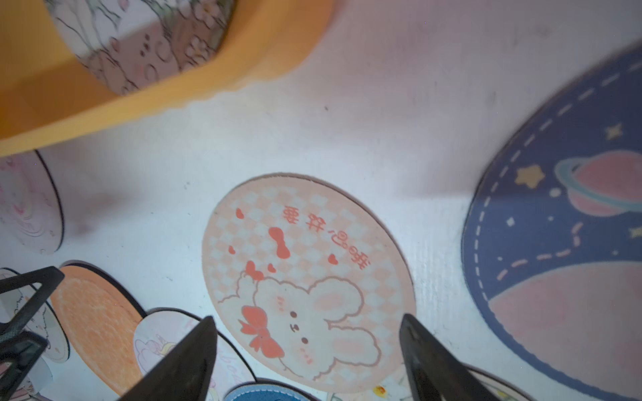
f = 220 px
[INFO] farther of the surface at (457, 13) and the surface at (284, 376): the surface at (284, 376)
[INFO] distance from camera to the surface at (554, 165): 11.3 cm
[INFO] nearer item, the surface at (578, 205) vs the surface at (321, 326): the surface at (578, 205)
